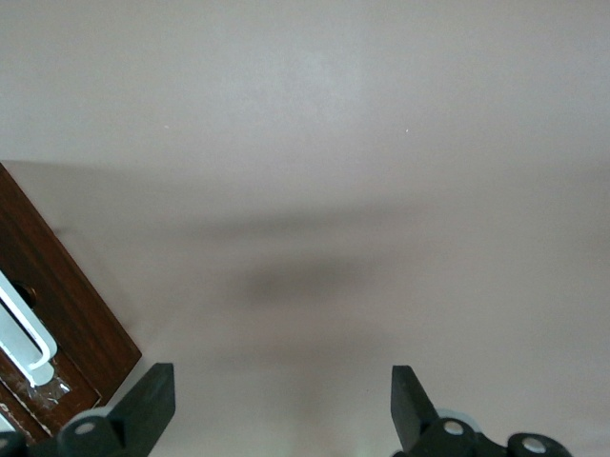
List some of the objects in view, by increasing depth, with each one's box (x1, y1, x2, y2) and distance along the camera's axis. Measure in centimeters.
- white plastic handle: [0, 270, 57, 387]; 36.9 cm
- dark brown wooden box: [0, 165, 141, 443]; 51.2 cm

